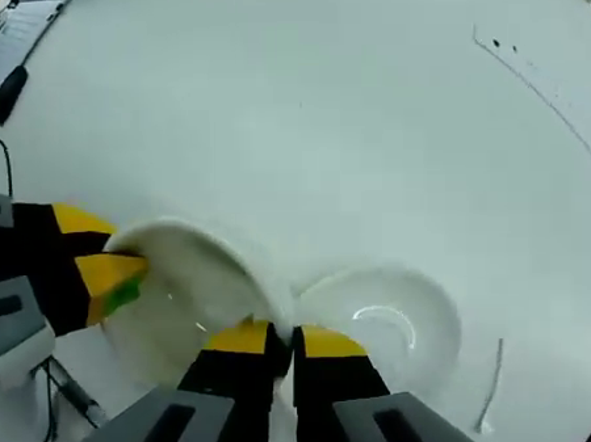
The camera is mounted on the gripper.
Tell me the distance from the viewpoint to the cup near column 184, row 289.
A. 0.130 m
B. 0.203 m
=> A
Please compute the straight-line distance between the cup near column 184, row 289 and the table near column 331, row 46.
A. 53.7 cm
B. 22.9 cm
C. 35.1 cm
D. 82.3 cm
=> B
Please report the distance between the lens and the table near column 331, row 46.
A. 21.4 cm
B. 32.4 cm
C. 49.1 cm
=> A
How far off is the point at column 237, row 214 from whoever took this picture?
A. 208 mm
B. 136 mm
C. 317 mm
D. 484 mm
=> A
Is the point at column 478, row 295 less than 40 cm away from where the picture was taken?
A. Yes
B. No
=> A
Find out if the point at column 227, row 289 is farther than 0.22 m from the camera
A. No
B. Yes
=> A
